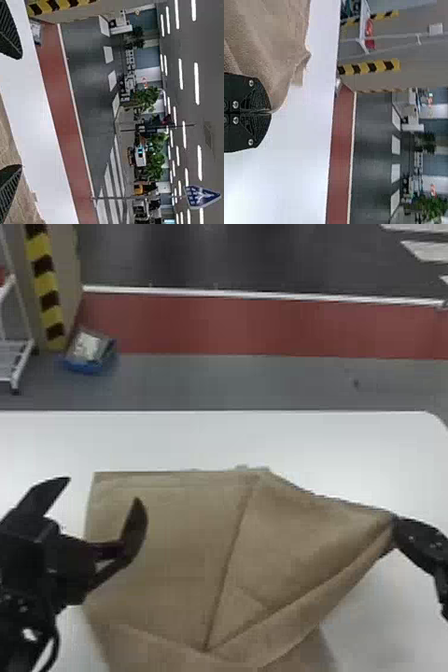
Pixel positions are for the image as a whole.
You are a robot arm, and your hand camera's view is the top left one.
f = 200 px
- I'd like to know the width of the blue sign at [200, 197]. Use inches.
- Maybe 18.4 in.
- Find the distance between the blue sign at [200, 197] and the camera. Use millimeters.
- 3003 mm, roughly.
